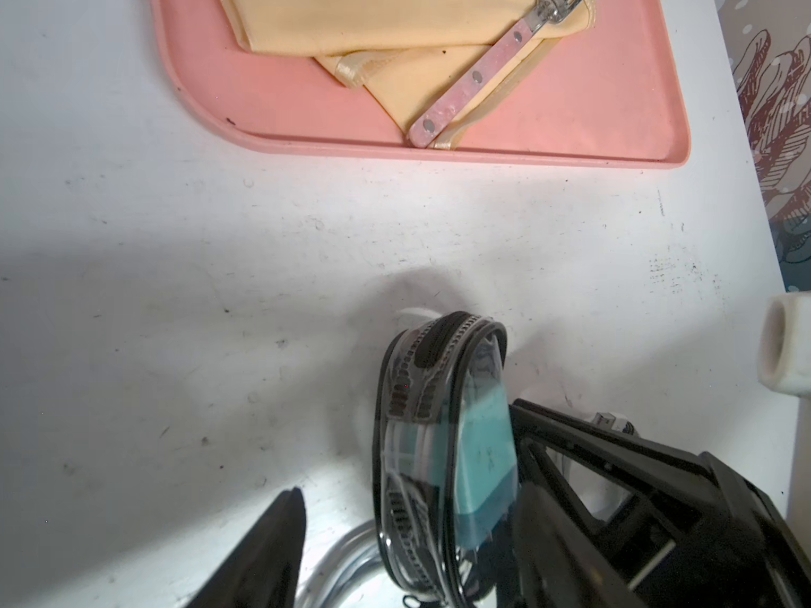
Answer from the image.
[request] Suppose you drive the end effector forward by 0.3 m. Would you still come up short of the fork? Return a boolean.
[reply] False
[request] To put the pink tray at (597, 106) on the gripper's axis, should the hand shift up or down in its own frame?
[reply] Up.
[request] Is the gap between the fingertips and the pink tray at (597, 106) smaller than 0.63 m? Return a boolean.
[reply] True
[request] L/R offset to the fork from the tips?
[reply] 0.09 m to the right.
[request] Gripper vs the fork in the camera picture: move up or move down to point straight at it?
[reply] Up.
